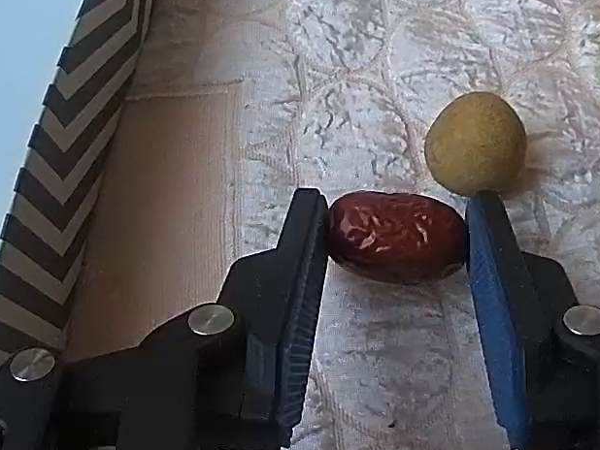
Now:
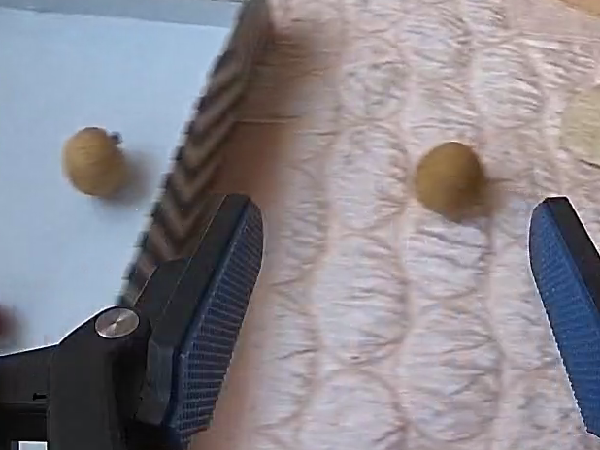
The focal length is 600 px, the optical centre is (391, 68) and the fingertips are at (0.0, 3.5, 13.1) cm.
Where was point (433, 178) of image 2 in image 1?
[459, 149]
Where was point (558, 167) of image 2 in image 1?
out of view
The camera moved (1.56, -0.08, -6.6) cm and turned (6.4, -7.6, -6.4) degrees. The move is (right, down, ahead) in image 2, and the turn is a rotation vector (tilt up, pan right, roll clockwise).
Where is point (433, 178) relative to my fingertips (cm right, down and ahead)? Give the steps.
Match in image 1: (459, 149)
Lens distortion: small
Without the rotation = (459, 149) rotated by (-6.4, 7.6, 6.4) degrees = (530, 233)
Parallax in x = 530 - 433 = 97 px
Pixels from centre = 530 - 391 = 139 px
Depth = (focal length · move right - pixels from centre · move ahead) / parallax = (600 · 1.56 - 139 · (-6.6)) / 97 = (936 - (-917.4)) / 97 = 1853.4 / 97 = 19.1 cm
Right of the camera = (x - centre x) · depth / focal length = (433 - 391) · 19.1 / 600 = 1.3 cm
Down from the camera = (y - centre y) · depth / focal length = (178 - 68) · 19.1 / 600 = 3.5 cm
From the fingertips = (right, down, depth) - fingertips = (1.3, 3.5, 19.1) - (0.0, 3.5, 13.1) = (1.3, 0.0, 6.0) cm
Is that point where the fingertips would close? no
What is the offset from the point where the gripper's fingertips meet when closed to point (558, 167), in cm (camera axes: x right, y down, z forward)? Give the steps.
Match in image 1: out of view, so can't triangulate
Depth ≈ 21.5 cm
Right of the camera ≈ 6.2 cm
Down from the camera ≈ 3.7 cm
From the fingertips = (right, down, depth) - fingertips = (6.2, 3.7, 21.5) - (0.0, 3.5, 13.1) = (6.2, 0.2, 8.4) cm
Is that point where the fingertips would close? no
